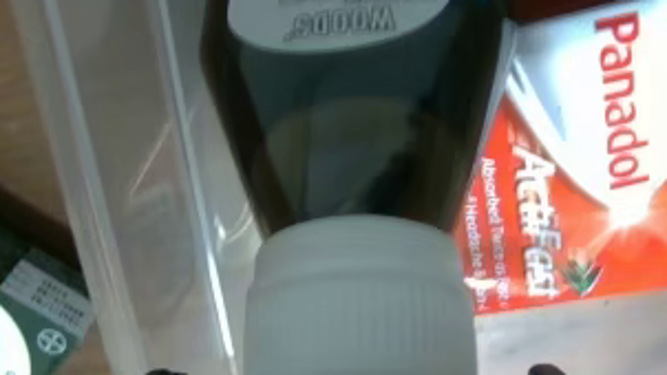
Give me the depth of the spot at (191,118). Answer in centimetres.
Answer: 18.8
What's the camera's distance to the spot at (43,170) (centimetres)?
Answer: 19.7
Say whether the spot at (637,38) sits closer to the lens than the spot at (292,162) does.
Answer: nope
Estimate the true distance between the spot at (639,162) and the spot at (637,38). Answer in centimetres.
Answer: 2.6
